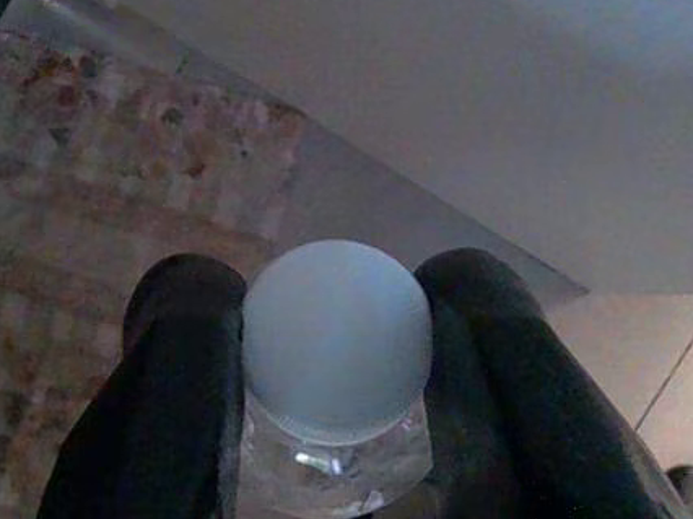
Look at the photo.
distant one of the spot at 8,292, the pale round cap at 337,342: the spot at 8,292
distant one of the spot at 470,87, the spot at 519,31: the spot at 470,87
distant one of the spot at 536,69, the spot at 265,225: the spot at 265,225
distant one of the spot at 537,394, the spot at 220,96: the spot at 220,96
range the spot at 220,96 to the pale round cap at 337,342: 62.2cm
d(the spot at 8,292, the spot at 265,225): 27.6cm
